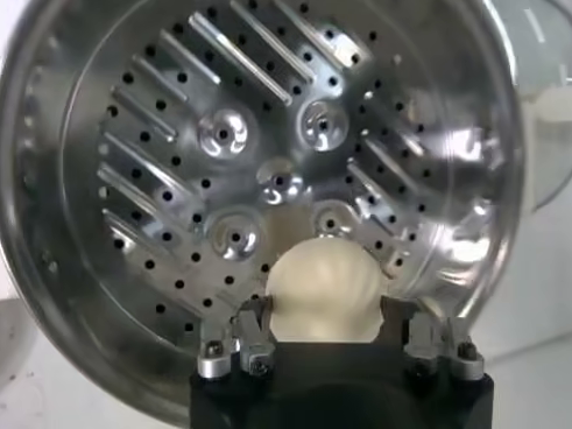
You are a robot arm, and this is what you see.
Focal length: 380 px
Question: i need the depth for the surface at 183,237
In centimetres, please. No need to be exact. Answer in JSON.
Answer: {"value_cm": 28}

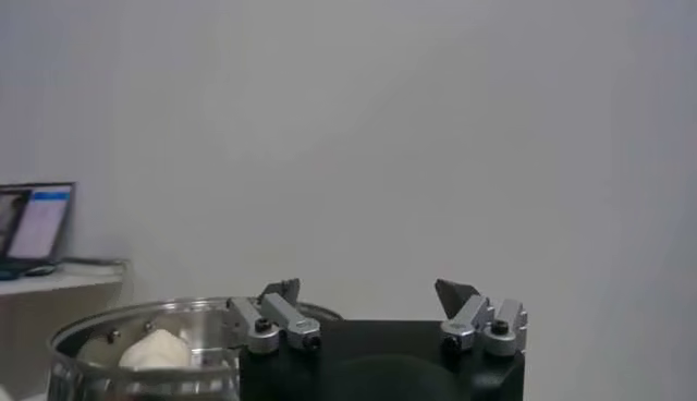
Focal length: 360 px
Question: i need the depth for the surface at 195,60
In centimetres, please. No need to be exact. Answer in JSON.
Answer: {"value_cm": 82}

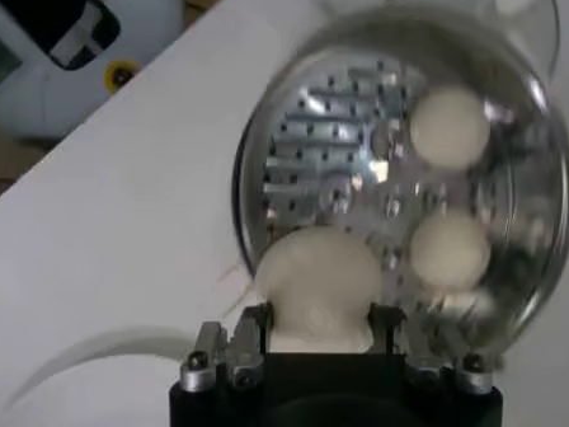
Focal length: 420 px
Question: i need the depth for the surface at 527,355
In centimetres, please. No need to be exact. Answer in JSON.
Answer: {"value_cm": 60}

